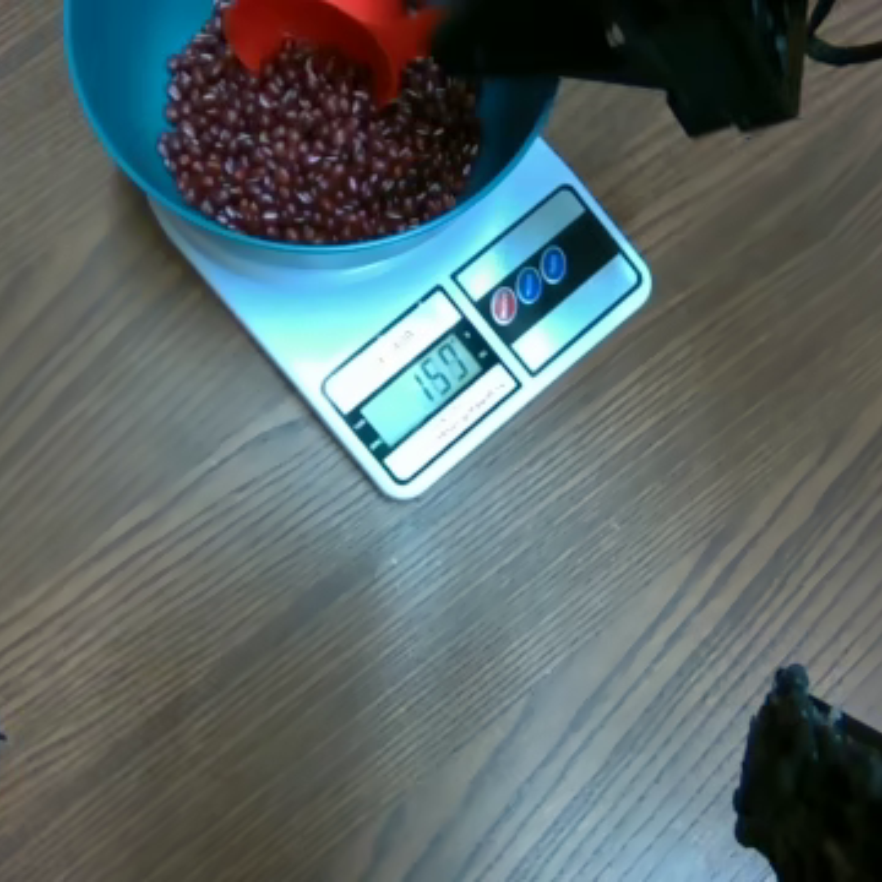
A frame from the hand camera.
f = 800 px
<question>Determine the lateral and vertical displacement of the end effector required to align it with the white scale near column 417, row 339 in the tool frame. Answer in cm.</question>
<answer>right by 1.5 cm, then down by 3.6 cm</answer>
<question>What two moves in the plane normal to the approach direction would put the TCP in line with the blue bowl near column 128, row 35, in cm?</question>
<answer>left by 9.3 cm, then up by 7.9 cm</answer>
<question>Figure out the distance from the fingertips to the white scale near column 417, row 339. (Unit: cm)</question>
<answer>25.3 cm</answer>
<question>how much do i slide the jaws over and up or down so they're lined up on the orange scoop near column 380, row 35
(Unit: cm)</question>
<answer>right by 0.0 cm, then up by 7.8 cm</answer>
